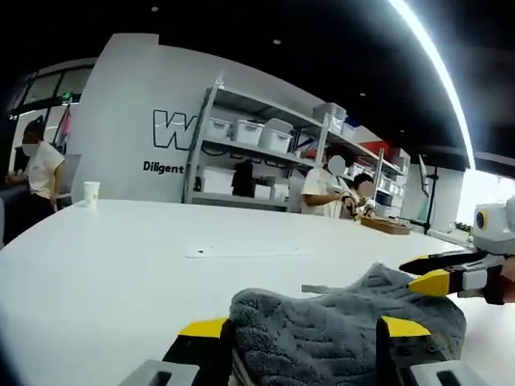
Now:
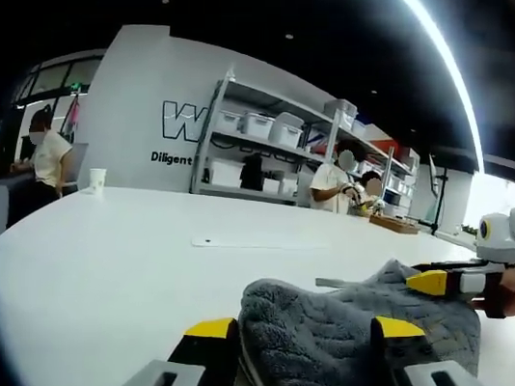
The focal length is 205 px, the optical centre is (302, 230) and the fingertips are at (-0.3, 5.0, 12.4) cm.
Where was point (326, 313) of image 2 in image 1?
[308, 317]
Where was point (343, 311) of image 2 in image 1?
[324, 316]
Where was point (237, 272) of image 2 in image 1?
[228, 281]
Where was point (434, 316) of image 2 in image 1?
[415, 318]
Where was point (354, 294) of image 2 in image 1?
[337, 299]
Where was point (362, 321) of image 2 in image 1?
[342, 325]
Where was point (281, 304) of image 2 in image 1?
[264, 311]
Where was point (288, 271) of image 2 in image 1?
[276, 279]
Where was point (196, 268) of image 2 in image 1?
[189, 278]
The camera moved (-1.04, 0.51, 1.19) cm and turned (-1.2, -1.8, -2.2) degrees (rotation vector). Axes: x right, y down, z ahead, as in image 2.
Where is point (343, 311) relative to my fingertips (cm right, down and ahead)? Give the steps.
In image 1: (324, 316)
Lens distortion: too large to triangulate
Depth by eye: about 13.8 cm
Right of the camera: about 3.0 cm
Down from the camera: about 5.9 cm
Offset = (right, down, depth) - fingertips = (3.0, 5.9, 13.8) - (-0.3, 5.0, 12.4) = (3.3, 0.9, 1.4) cm
Between the fingers? maybe
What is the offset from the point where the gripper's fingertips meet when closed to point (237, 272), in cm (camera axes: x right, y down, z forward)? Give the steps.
In image 1: (228, 281)
Lens distortion: small
With the camera's turn undone = (228, 281) rotated by (1.2, 1.8, 2.2) degrees = (234, 273)
Parallax in x = 234 - 237 = -3 px, too small to triangulate
Depth by eye: about 25.4 cm
Right of the camera: about -8.4 cm
Down from the camera: about 5.5 cm
Offset = (right, down, depth) - fingertips = (-8.4, 5.5, 25.4) - (-0.3, 5.0, 12.4) = (-8.1, 0.5, 13.0) cm
Between the fingers? no
